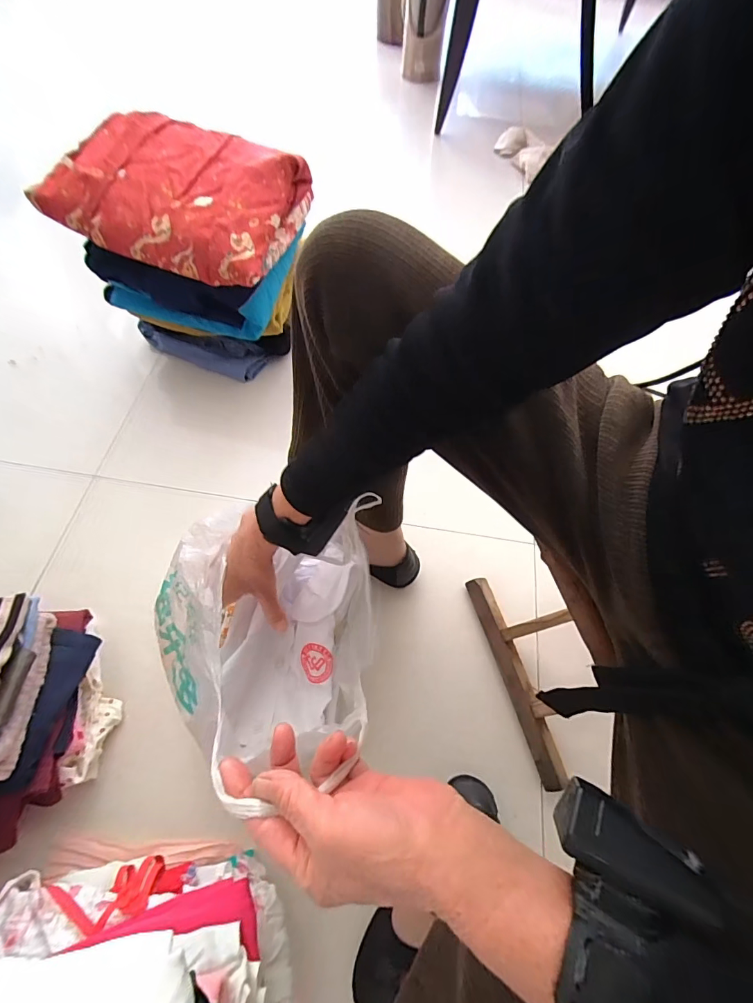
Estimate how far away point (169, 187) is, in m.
0.637
